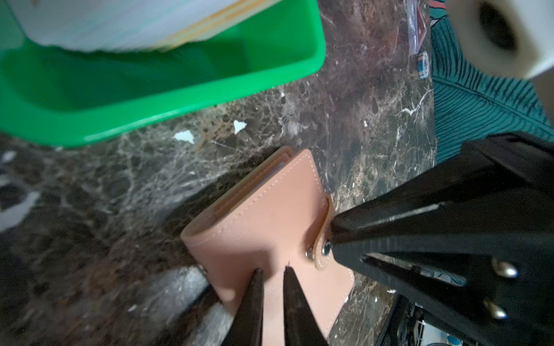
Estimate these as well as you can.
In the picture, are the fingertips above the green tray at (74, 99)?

No.

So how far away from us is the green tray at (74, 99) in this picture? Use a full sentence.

From the lens, the green tray at (74, 99) is about 0.062 meters away.

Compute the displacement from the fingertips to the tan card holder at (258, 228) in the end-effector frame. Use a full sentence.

I can touch the tan card holder at (258, 228) with my fingertips by moving 0.005 meters left, 0.022 meters up and 0.008 meters forward.

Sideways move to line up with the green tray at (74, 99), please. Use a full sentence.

The lateral offset of the green tray at (74, 99) from the gripper fingertips is 0.062 meters left.

